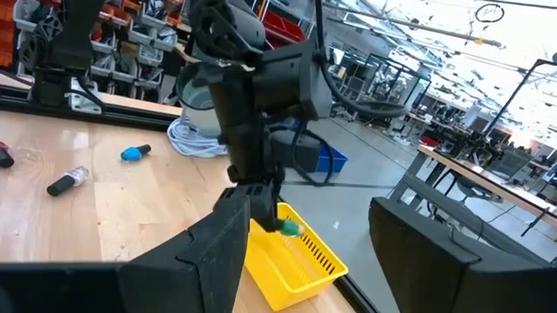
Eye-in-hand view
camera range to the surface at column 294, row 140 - 0.32 m
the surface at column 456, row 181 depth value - 3.22 m
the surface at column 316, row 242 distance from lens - 0.42 m
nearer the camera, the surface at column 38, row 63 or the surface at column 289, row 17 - the surface at column 38, row 63
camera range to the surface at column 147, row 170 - 0.50 m
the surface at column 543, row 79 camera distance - 3.49 m
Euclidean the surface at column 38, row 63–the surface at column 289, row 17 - 5.24 m
